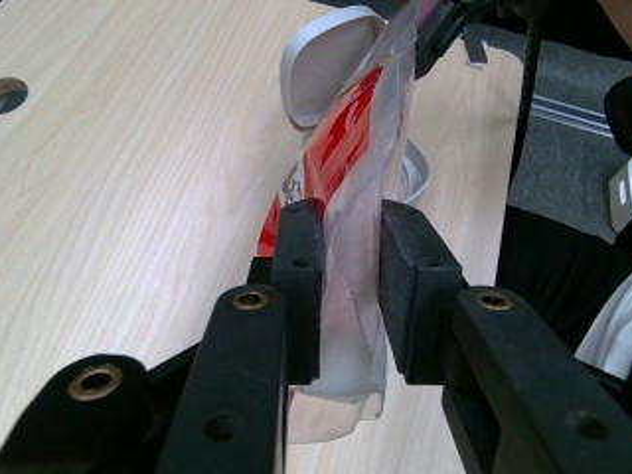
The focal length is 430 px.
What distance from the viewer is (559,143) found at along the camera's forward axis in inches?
47.12

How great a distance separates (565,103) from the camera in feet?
4.138

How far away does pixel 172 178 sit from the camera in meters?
0.404

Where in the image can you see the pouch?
(350, 149)

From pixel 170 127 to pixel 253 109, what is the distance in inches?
3.34

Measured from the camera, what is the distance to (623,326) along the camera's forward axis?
381mm

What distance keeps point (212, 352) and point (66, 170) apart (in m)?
0.411

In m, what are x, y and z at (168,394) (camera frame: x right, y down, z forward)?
(-0.024, 0.026, 0.070)

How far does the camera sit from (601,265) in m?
0.463

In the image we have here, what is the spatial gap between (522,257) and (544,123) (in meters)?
0.939

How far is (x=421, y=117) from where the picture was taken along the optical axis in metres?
0.446

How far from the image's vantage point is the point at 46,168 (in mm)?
403

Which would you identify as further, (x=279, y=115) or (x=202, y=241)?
(x=279, y=115)

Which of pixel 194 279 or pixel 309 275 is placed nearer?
pixel 309 275

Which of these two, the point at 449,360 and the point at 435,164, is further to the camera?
the point at 435,164

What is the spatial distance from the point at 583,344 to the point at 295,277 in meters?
0.431

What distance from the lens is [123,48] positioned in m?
0.472

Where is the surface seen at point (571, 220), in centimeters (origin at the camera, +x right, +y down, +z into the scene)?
(65.8, -4.3, 109.1)
